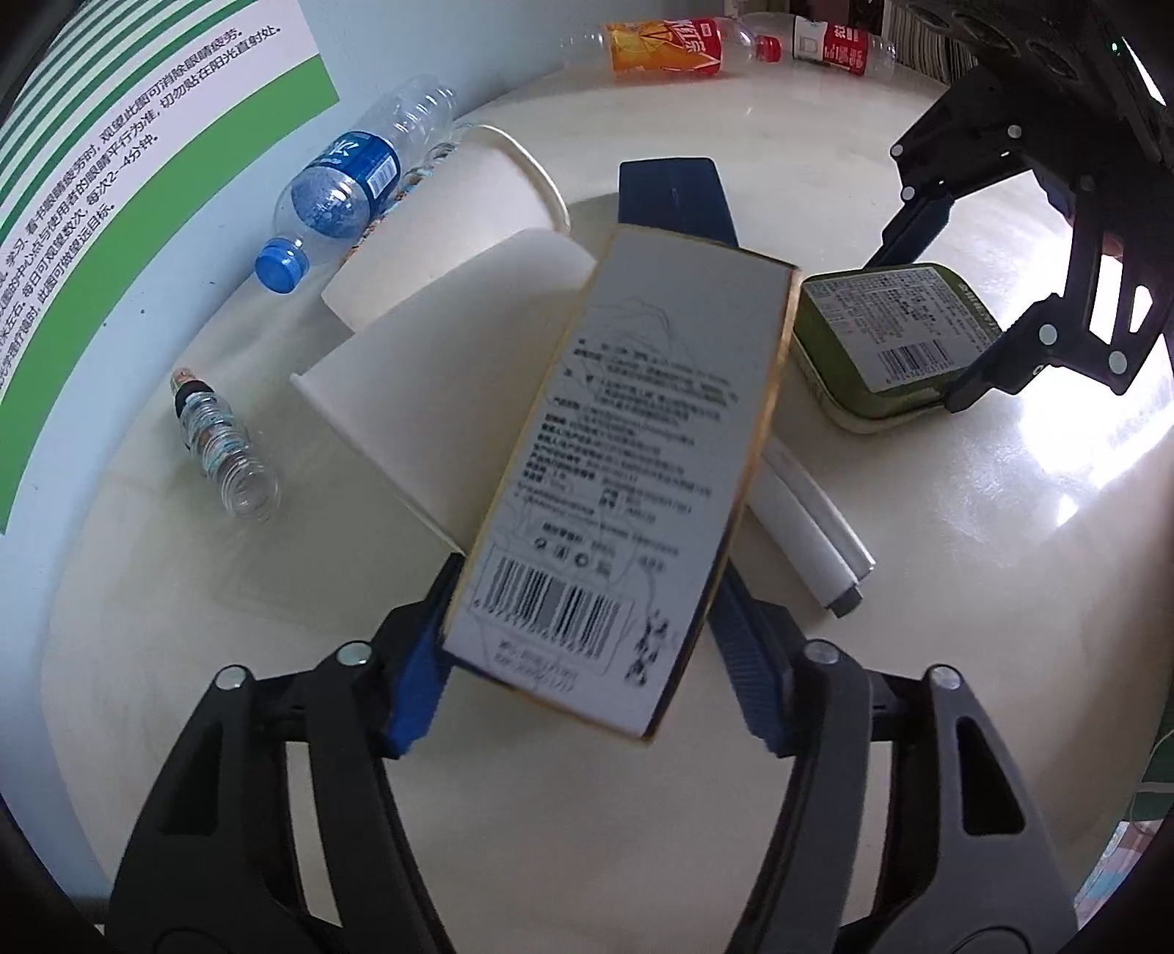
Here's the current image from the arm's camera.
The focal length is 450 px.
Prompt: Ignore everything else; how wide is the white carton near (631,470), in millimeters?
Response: 45 millimeters.

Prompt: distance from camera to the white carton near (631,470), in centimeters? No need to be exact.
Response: 8 centimeters.

